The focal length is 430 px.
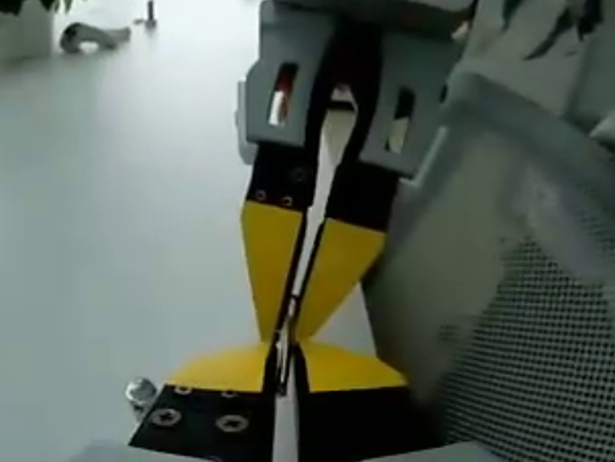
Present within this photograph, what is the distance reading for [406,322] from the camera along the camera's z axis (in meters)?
0.308

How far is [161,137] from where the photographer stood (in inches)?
17.91

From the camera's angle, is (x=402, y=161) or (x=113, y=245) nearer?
(x=402, y=161)

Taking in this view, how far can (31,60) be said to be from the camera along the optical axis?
2.152 ft

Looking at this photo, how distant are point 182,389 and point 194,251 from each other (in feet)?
0.787

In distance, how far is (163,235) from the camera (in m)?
0.330

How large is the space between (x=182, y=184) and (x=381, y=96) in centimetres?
27.8

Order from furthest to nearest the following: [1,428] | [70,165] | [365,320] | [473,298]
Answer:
[70,165]
[365,320]
[473,298]
[1,428]

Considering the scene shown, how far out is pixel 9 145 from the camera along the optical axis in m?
0.407

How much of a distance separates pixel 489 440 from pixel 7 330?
30.0 centimetres

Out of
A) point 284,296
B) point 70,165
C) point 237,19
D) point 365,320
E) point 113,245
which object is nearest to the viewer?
point 284,296

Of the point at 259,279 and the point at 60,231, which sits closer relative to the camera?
the point at 259,279

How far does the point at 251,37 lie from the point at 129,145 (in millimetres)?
517

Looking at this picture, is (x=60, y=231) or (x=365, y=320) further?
(x=60, y=231)

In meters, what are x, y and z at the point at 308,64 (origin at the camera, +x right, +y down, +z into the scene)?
(0.001, -0.060, 0.148)

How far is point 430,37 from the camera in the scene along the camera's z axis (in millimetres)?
153

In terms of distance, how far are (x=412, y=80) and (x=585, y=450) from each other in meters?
0.185

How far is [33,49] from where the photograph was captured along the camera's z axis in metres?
0.662

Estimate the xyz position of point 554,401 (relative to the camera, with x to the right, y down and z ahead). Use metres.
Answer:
(0.124, 0.092, 0.180)

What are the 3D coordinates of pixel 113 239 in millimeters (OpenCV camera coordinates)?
(-153, 11, 317)

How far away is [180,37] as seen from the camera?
807mm

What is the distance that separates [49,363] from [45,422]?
42 mm

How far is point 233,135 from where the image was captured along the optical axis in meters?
0.474
